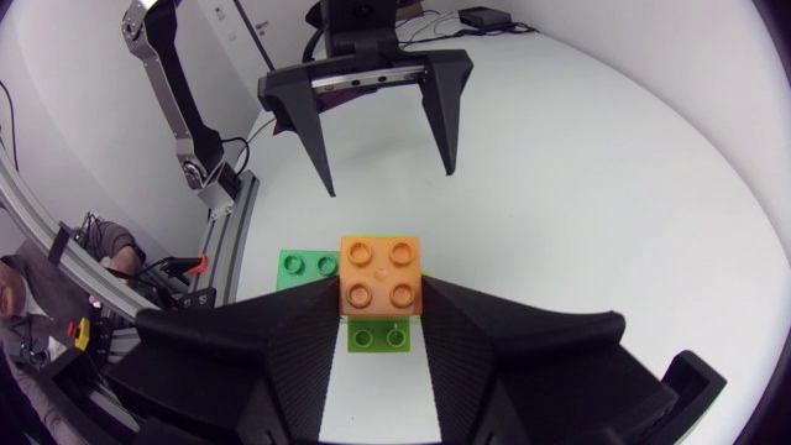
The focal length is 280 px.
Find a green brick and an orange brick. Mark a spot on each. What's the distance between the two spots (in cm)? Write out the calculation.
Green brick: pixel (377, 334), depth ≈ 12.9 cm
Orange brick: pixel (380, 260), depth ≈ 11.1 cm
Offset across the image ≈ 4.1 cm
Depth offset = 12.9 - 11.1 = 1.8 cm
Straight-line distance = √(offset across the image² + depth offset²) = √(4.1² + 1.8²) = 4.5 cm
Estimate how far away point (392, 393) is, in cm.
22.1
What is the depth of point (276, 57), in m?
2.345
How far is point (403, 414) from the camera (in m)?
0.204
